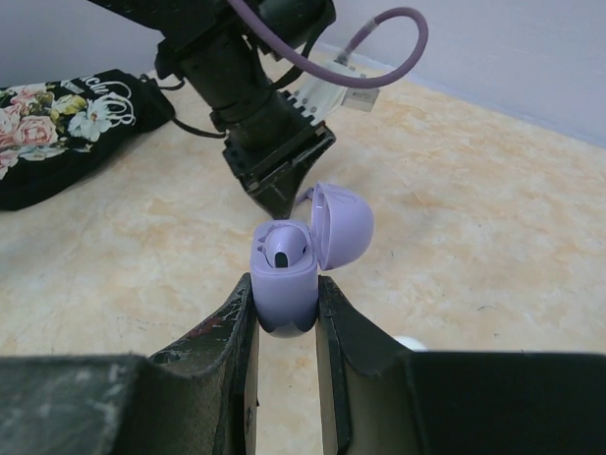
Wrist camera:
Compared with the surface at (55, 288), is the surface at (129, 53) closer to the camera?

No

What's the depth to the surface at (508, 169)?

49 centimeters

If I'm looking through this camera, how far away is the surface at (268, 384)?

32 centimeters

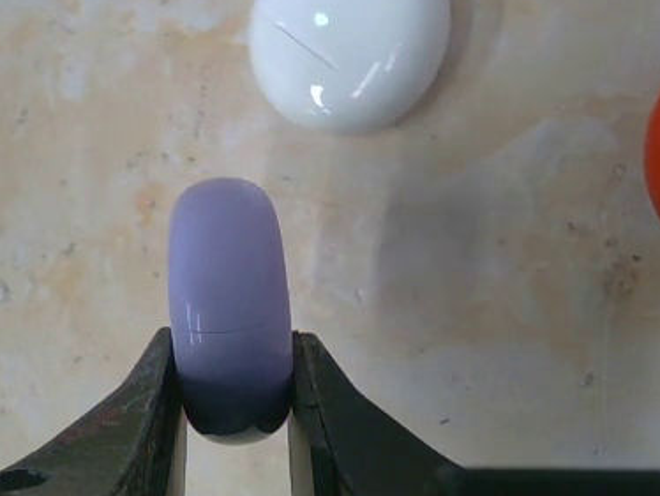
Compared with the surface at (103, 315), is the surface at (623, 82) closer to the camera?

Yes

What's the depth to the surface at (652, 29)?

14 centimeters

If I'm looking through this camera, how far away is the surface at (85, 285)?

23 centimeters

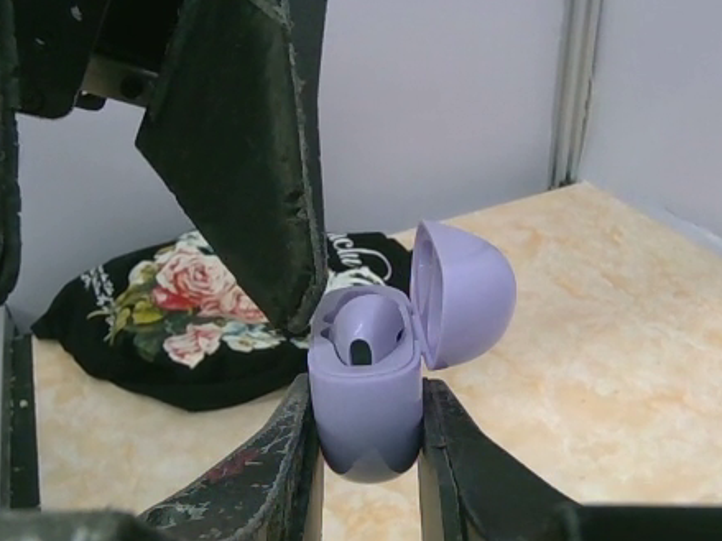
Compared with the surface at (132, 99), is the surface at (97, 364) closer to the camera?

No

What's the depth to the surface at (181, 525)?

7 centimeters

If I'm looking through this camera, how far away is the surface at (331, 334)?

12 centimeters

